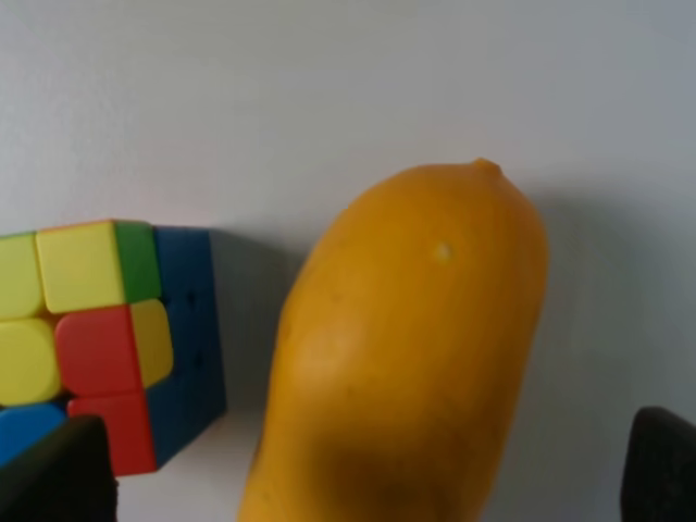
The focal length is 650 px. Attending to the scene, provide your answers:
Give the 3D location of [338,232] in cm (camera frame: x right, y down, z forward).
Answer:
(-0.2, -0.8, 15.3)

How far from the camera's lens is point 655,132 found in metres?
0.196

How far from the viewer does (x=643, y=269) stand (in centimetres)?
19.9

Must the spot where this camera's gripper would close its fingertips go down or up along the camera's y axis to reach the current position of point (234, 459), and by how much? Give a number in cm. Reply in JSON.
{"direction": "down", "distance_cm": 3.2}

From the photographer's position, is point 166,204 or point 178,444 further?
point 166,204

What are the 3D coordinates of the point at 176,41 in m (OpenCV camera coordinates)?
(-0.053, -0.070, 0.207)

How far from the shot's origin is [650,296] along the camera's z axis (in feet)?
0.654

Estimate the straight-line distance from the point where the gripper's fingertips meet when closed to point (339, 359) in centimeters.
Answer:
2.3

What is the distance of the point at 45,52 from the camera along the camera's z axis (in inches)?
8.28

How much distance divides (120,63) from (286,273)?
0.084 meters

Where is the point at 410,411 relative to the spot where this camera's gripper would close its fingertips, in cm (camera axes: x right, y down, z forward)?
(0.9, 0.0, 1.8)

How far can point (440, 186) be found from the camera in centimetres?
15.2

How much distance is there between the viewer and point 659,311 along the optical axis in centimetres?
19.9

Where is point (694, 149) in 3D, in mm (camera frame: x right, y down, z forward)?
(103, -34, 196)

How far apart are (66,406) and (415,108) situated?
0.128m

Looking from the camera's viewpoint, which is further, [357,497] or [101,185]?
[101,185]

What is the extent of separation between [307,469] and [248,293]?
8.0cm

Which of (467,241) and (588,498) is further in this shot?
(588,498)

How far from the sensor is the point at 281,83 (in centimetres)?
20.5

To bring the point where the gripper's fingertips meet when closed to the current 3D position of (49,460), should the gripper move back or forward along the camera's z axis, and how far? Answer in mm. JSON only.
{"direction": "back", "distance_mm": 22}

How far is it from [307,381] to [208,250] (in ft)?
0.252

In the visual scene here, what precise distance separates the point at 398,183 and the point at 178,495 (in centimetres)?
12.9

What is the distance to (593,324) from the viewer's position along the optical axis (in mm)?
201

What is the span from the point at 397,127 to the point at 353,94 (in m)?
0.017

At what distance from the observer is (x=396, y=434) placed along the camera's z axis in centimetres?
13.8
